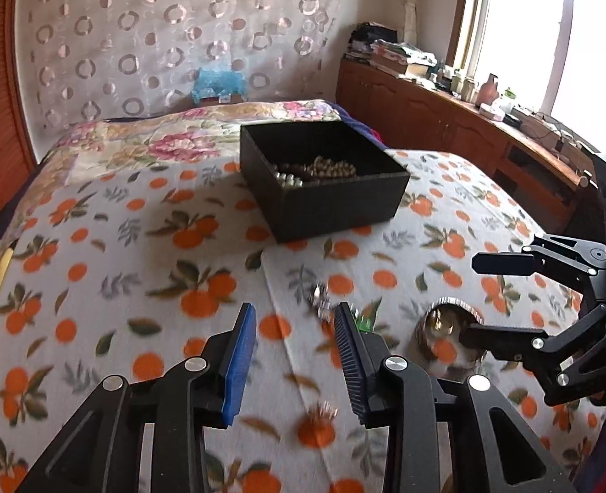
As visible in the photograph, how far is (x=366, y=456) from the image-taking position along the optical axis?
12.4 cm

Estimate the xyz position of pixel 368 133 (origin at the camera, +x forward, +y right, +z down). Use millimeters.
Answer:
(1234, 313, -531)

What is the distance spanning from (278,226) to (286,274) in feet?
0.13

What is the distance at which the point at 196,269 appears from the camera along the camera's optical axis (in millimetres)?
203

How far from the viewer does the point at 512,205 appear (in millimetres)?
359

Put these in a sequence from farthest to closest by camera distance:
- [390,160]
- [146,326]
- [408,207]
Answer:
[408,207]
[390,160]
[146,326]

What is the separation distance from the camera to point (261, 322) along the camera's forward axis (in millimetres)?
181

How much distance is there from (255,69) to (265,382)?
210.8 centimetres

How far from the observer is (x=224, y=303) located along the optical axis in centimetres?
18.7

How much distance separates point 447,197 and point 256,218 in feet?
0.82

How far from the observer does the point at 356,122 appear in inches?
50.69

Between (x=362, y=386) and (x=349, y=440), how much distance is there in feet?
0.31

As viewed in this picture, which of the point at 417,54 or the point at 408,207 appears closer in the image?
the point at 408,207

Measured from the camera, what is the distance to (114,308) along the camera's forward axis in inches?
6.57

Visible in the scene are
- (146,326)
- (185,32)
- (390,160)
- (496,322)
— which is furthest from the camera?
(185,32)

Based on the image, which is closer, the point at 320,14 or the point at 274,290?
the point at 274,290

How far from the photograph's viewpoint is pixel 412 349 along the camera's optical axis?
7.01 inches

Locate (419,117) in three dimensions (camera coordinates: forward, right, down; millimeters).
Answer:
(1444, 694, -757)

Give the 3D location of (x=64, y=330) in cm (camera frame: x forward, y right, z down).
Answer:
(14.3, -17.1, 6.2)

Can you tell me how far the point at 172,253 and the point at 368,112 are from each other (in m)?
1.99

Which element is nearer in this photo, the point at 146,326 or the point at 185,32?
the point at 146,326

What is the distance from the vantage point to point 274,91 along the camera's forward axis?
6.189 ft

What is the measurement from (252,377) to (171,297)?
0.08 meters
